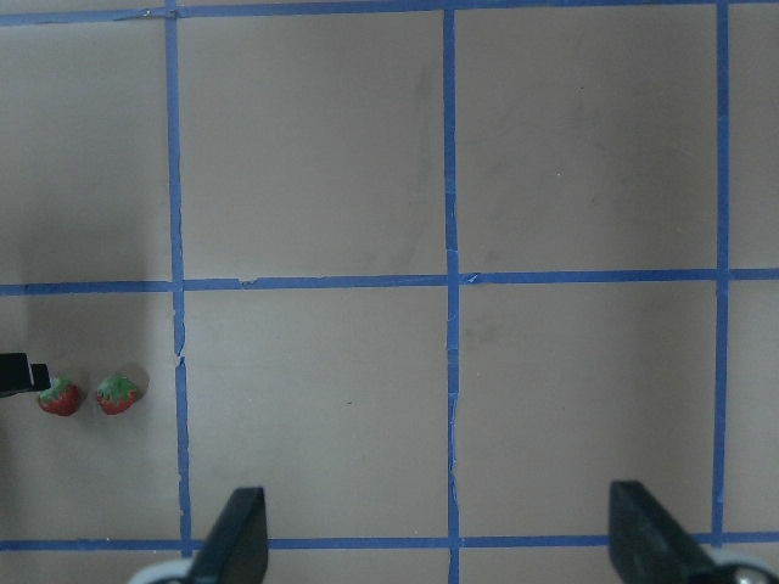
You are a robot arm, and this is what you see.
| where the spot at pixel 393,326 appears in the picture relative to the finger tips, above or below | Above. |
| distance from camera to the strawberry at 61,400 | 483 mm. |
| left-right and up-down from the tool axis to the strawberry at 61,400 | 298 mm to the left and 67 mm down. |
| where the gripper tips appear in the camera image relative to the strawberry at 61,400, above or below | Below. |
